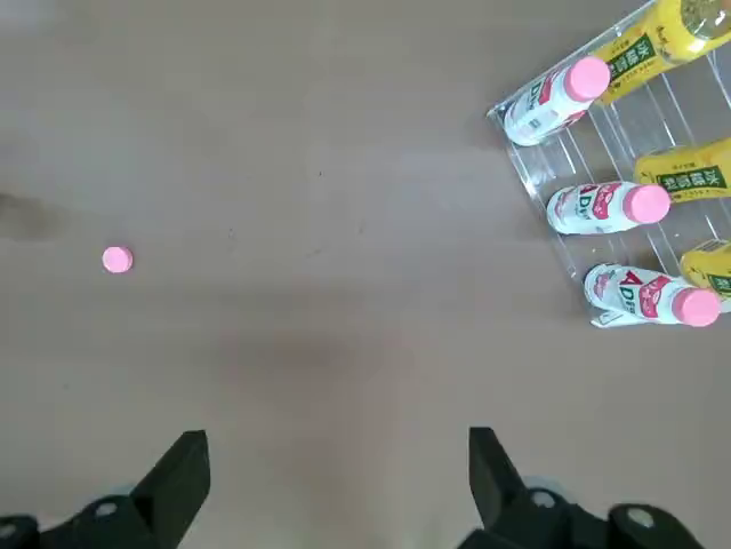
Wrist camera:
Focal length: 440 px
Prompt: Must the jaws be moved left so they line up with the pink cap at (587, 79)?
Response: No.

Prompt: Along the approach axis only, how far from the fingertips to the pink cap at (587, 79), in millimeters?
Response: About 302mm.

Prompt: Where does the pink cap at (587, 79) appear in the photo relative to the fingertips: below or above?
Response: Above.

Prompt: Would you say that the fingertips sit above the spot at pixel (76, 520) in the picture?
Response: Yes.

